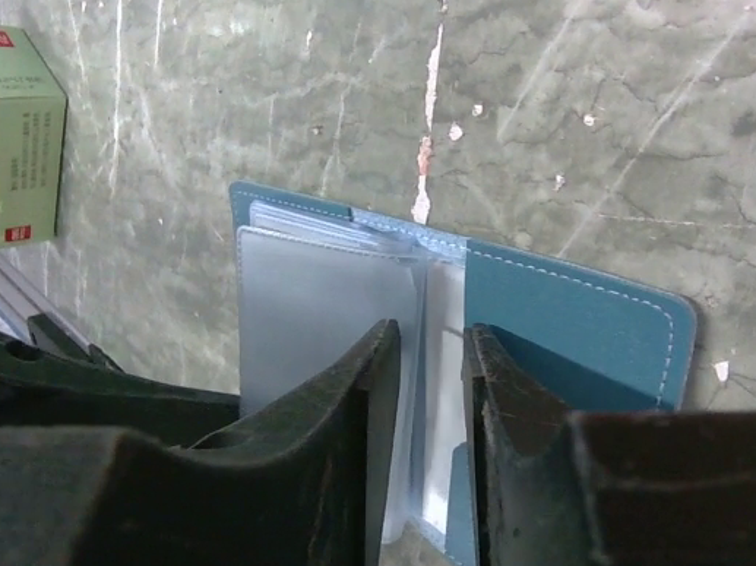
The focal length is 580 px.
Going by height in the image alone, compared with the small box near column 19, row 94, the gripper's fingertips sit lower.
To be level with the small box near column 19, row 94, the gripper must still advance 6.0 inches.
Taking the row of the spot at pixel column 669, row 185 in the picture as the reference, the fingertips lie below it.
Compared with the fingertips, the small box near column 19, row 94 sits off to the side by 8.1 inches left.
